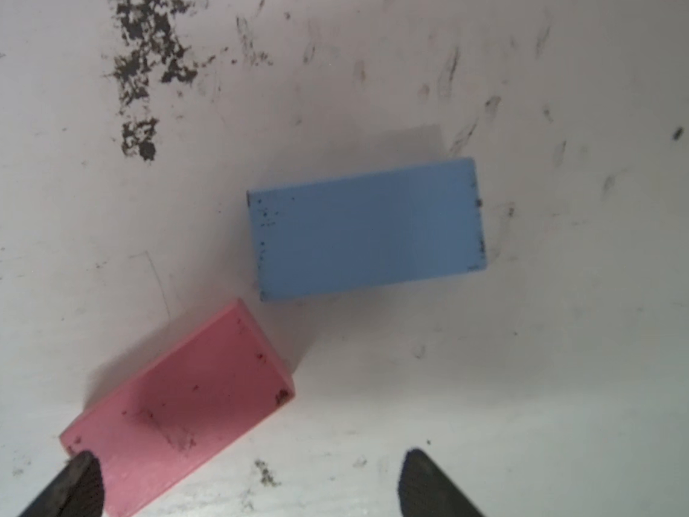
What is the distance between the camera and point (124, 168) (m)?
0.110

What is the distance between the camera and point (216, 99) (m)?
0.115

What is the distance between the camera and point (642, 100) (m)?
0.140

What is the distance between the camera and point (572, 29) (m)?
0.134

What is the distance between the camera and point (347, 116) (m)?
0.123

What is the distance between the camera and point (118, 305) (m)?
0.112

